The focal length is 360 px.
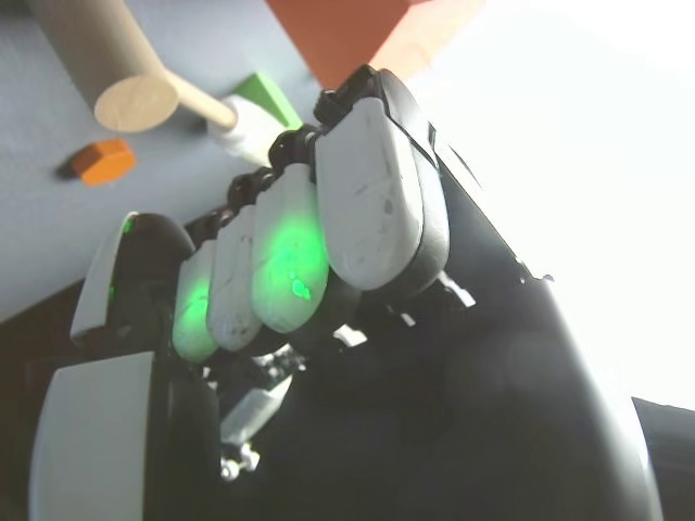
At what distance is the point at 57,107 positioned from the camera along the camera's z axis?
232mm

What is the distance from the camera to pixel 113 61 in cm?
15.4

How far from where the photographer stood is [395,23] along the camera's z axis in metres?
0.198

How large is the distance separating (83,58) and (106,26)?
18 mm

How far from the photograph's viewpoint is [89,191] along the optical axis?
361mm

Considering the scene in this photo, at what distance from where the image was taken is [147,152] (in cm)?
36.4

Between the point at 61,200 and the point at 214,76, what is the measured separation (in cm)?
19.2

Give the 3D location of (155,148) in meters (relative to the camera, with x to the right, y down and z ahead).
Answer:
(-0.222, -0.133, 0.366)

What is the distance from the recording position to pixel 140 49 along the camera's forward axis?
0.525 ft

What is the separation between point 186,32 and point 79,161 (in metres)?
0.151

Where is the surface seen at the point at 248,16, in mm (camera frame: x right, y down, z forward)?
(-95, -200, 271)

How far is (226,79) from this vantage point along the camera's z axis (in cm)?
33.3

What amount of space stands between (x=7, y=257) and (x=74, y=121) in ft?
0.744

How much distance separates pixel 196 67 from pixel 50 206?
0.202 metres

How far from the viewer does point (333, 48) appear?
9.40 inches

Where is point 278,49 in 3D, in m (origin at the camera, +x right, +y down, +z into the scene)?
(-0.089, -0.218, 0.341)

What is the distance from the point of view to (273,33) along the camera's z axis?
0.311 meters

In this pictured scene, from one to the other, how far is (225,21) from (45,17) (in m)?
0.130
